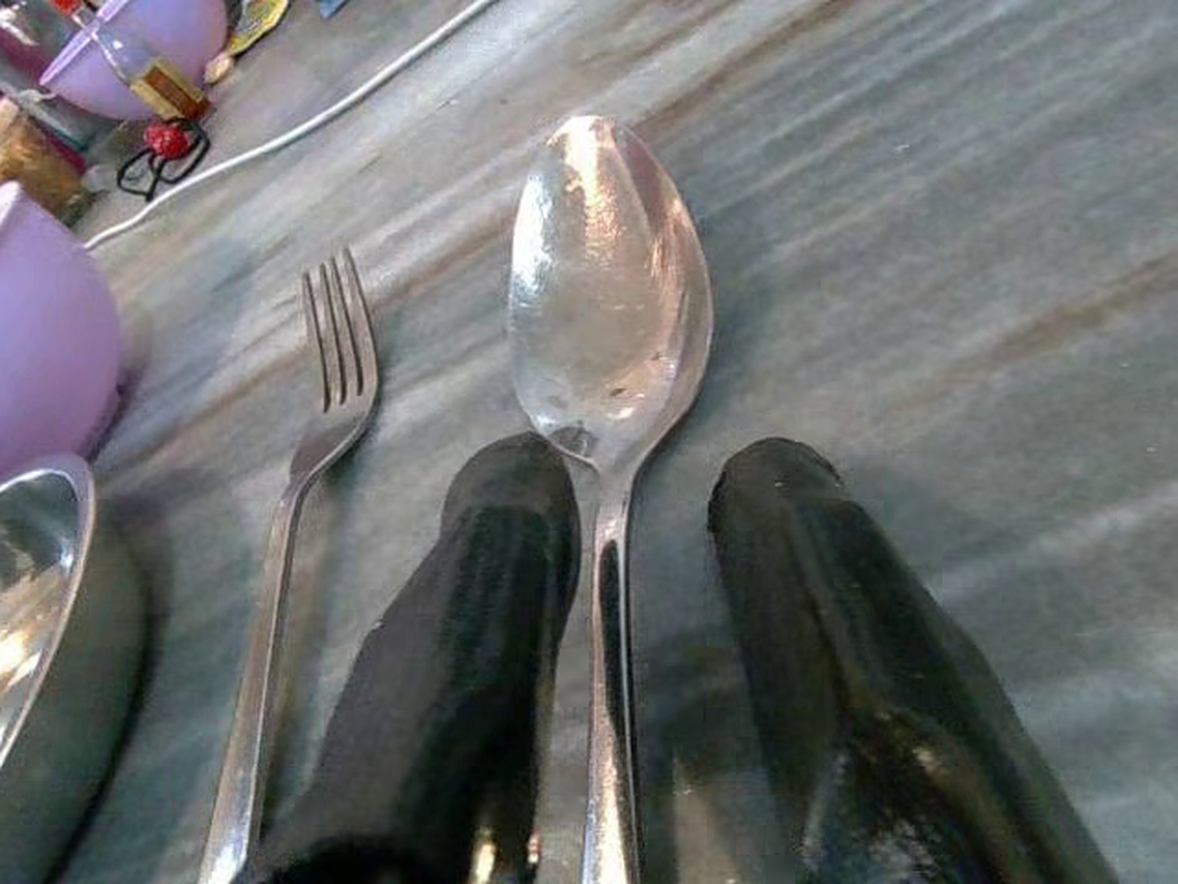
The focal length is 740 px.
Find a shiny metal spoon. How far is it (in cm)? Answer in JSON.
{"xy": [612, 290], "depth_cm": 13.4}
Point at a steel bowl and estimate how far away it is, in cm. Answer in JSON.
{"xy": [70, 593], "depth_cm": 14.9}
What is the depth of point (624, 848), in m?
0.089
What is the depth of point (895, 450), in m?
0.102
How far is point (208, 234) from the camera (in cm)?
32.8
